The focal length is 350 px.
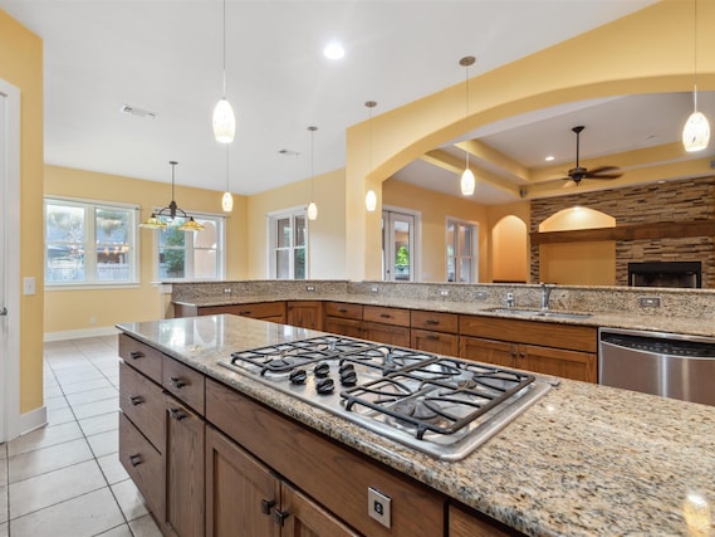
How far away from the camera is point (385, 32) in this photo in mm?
2647

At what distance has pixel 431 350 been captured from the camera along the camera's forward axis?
10.0 ft

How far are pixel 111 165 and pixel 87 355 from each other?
3120 millimetres

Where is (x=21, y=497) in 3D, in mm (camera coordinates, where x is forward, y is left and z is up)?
(1929, 1808, -1234)

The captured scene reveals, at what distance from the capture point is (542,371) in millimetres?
2411

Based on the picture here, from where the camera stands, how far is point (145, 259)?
679 centimetres

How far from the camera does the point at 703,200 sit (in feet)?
18.0

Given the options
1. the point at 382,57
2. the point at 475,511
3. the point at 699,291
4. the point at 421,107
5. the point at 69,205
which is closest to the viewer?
the point at 475,511

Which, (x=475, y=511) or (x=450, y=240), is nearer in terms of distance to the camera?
(x=475, y=511)

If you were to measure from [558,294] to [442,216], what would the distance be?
14.3 feet

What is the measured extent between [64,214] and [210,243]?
2522mm

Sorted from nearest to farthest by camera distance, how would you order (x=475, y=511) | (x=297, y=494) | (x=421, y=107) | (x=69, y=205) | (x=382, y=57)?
1. (x=475, y=511)
2. (x=297, y=494)
3. (x=382, y=57)
4. (x=421, y=107)
5. (x=69, y=205)

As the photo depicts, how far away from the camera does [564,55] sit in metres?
2.73

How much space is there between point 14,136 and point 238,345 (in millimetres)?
2548

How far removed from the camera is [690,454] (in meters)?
0.63

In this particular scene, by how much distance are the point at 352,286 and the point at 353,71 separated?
241cm

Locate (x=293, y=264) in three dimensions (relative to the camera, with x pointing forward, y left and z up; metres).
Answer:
(7.40, 1.34, 0.08)

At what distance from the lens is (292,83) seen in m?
3.37

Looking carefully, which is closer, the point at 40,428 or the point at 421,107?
the point at 40,428

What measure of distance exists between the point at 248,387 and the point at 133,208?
7006 millimetres

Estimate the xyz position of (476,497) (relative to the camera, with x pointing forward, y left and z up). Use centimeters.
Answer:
(53, -18, -35)

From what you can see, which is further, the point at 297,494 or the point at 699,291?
the point at 699,291

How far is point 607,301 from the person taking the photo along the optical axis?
8.81 feet
